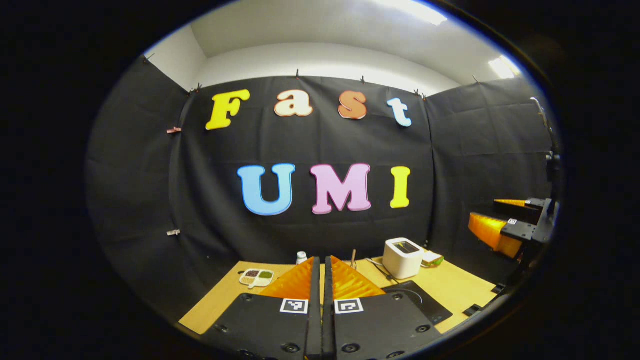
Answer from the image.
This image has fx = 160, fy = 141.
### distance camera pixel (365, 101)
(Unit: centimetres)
95.4 cm

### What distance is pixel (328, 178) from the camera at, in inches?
36.0 in

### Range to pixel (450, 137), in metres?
0.871 m

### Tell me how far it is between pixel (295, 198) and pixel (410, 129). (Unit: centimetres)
98.7 cm

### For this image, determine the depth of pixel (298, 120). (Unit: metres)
0.884 m

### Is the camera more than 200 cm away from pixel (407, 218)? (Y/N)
N

